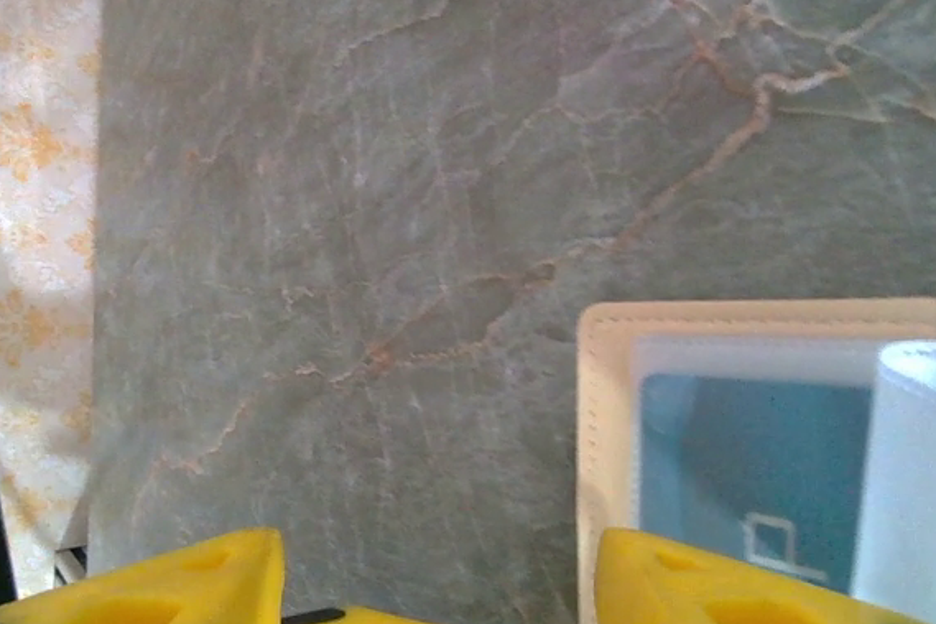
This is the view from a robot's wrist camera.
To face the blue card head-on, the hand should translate 5 cm right and 1 cm up.
